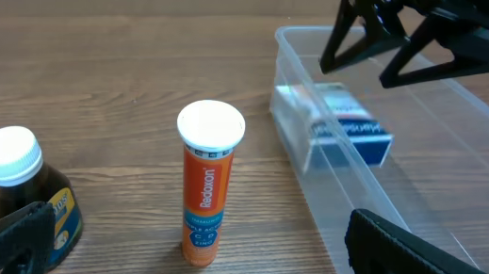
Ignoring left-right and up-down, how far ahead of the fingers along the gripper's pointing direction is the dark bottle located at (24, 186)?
roughly 6.8 cm
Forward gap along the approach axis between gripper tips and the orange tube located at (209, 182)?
roughly 5.3 cm
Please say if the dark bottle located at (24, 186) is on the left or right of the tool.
left
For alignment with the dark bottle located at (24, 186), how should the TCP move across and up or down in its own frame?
10.1 cm to the left, 4.4 cm down
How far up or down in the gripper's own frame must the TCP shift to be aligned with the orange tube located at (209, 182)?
2.8 cm down
